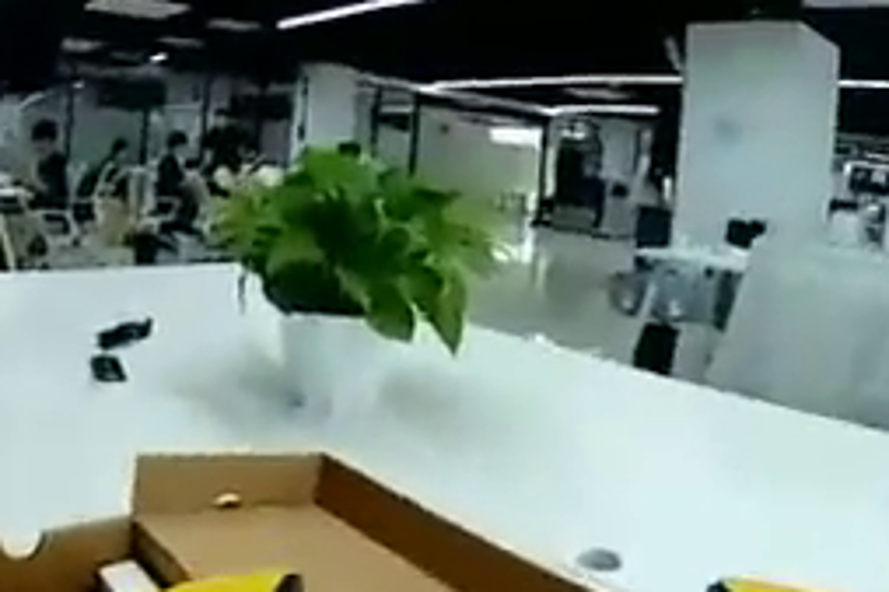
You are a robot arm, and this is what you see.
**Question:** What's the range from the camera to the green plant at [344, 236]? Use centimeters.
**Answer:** 86.8 cm.

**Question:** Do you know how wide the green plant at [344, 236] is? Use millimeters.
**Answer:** 193 mm.

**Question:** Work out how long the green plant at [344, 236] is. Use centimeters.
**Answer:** 35.1 cm.

